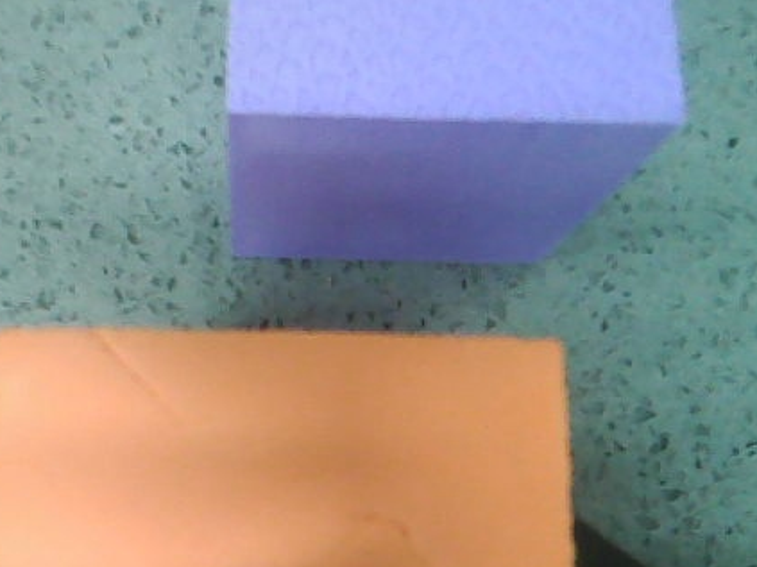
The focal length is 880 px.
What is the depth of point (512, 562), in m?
0.09
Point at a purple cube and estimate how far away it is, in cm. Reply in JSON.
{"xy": [435, 106], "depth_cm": 11.6}
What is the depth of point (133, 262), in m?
0.17
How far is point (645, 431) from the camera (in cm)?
16.6
